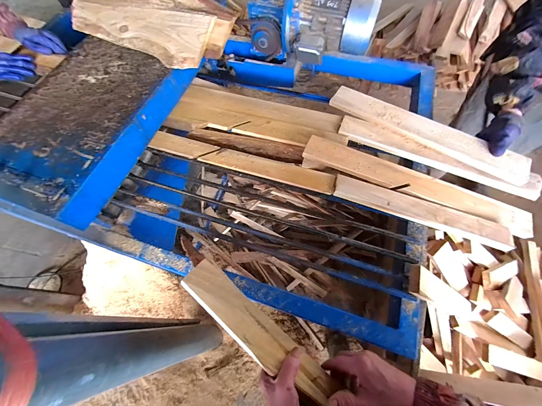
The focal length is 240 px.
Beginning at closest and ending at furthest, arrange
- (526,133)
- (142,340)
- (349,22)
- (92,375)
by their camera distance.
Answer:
(92,375) < (142,340) < (349,22) < (526,133)

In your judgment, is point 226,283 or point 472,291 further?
point 472,291

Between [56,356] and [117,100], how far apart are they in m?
0.53

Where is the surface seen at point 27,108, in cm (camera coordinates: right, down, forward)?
(-59.0, -22.9, 57.0)

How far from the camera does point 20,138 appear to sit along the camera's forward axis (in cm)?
52.6

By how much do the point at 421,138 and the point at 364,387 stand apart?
22.50 inches

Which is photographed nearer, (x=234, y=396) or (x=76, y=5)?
(x=76, y=5)

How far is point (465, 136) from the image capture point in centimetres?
58.4

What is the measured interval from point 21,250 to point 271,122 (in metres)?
1.70

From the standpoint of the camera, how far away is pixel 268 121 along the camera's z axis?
0.66 metres

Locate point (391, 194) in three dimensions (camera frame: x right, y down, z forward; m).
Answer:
(0.283, -0.020, 0.554)

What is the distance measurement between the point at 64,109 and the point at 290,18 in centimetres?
64.2

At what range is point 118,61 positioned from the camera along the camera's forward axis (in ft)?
2.08

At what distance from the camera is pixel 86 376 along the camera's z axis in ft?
1.28

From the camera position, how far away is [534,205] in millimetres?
1506

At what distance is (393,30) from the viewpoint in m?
1.73

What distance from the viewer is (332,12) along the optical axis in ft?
2.18

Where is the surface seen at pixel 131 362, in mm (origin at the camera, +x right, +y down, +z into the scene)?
(-291, 332, 490)

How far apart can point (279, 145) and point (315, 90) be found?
168.8 cm

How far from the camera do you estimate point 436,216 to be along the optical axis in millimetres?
530

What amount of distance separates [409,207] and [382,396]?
377 mm

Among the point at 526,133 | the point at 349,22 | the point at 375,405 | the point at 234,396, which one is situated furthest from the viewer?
the point at 234,396

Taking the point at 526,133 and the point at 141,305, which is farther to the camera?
the point at 141,305
